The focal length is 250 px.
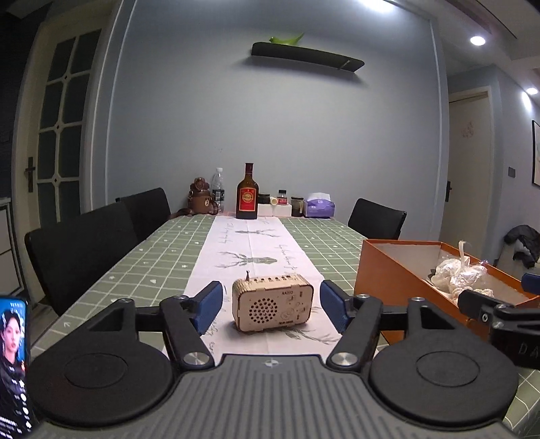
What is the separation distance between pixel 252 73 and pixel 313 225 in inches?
33.25

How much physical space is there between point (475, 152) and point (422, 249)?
2.546 meters

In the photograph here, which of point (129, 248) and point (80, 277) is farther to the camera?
point (129, 248)

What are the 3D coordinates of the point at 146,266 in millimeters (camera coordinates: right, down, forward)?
(-289, 95, 530)

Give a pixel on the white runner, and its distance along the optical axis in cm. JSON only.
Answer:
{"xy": [251, 252], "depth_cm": 70.6}

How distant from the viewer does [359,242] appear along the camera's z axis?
85.9 cm

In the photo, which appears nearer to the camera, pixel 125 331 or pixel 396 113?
pixel 125 331

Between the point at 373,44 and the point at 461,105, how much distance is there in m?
1.878

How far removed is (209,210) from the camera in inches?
46.65

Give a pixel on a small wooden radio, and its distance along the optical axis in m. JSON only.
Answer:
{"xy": [272, 301], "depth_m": 0.346}

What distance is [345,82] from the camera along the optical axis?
121.8 centimetres

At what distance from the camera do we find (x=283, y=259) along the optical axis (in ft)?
2.179

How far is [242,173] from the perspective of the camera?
125.7 centimetres

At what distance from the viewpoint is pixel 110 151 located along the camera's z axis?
3.710 feet

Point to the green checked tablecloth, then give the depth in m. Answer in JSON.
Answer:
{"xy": [162, 257], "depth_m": 0.602}

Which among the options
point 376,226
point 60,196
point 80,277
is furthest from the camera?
point 60,196

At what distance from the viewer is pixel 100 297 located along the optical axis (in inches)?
14.55

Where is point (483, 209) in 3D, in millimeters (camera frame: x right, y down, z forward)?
(2155, -164, 1887)

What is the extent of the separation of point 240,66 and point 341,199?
91.1cm

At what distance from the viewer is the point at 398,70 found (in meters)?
1.229
